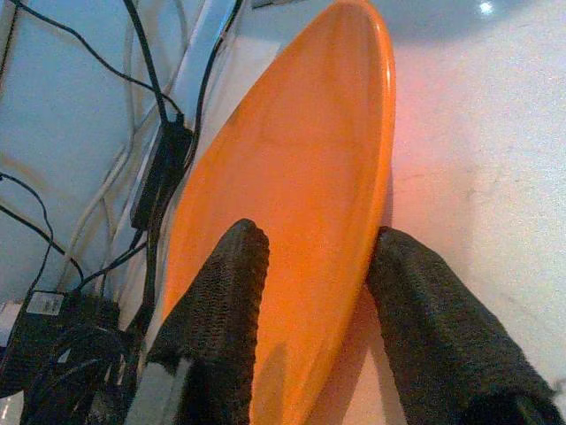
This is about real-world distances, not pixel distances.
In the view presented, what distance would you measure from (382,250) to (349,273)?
0.037 feet

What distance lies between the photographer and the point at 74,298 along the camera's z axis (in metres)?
0.457

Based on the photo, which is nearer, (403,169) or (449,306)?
(449,306)

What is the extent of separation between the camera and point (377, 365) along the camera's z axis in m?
0.103

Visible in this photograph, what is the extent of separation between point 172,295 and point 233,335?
218 millimetres

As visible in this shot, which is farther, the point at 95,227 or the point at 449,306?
the point at 95,227

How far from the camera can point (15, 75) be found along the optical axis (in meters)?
0.365

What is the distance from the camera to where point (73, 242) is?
1.508ft

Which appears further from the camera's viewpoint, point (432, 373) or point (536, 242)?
point (536, 242)

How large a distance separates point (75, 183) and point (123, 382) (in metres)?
0.253

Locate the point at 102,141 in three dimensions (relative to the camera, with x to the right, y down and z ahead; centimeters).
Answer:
(-22.3, -8.8, 42.5)

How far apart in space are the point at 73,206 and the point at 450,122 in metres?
0.463

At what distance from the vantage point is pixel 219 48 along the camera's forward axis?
0.404 m

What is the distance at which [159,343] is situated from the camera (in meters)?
0.064

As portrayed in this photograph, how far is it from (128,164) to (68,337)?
215 millimetres

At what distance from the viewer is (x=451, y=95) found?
0.398 feet

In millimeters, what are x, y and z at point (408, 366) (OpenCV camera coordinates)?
(24, 30, 71)

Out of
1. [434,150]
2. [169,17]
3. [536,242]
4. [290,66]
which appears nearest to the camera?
[536,242]

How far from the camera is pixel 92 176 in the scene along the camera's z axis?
43.9 centimetres

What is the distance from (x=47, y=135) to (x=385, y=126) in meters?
0.429

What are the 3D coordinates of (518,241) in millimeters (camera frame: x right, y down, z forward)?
(59, 7, 91)

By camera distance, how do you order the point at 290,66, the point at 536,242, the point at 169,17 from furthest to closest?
1. the point at 169,17
2. the point at 290,66
3. the point at 536,242

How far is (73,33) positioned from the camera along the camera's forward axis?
0.361m
